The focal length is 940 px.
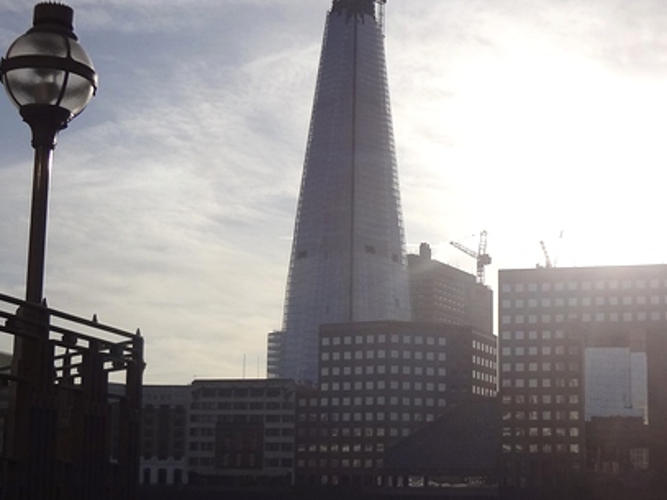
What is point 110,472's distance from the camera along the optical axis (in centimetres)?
645

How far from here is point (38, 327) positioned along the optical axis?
5905mm

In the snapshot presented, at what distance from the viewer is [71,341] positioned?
20.5ft

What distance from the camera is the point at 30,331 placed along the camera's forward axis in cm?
583

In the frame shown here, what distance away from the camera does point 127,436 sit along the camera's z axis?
263 inches

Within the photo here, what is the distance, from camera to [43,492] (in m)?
5.74

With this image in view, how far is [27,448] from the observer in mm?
5600

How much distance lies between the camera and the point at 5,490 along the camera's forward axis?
5410 millimetres
